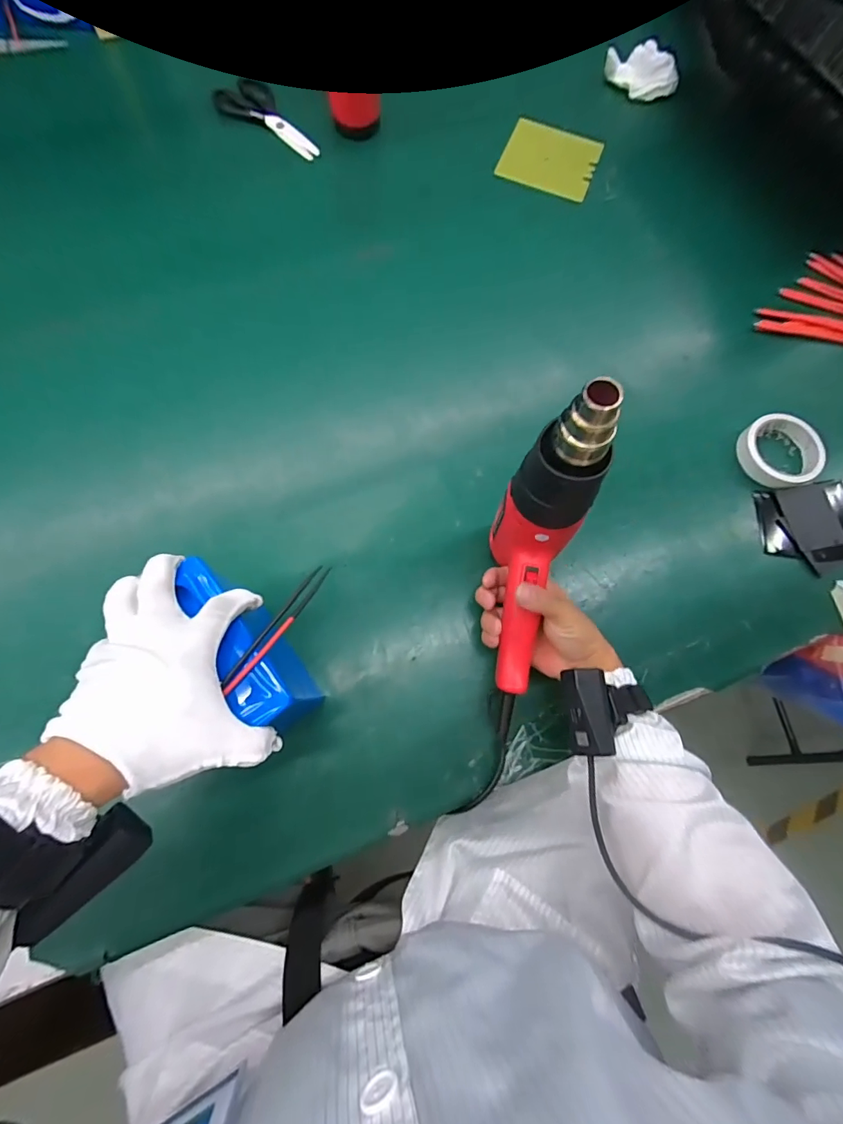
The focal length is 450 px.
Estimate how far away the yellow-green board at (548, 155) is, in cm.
68.4
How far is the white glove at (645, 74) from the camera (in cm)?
70.4
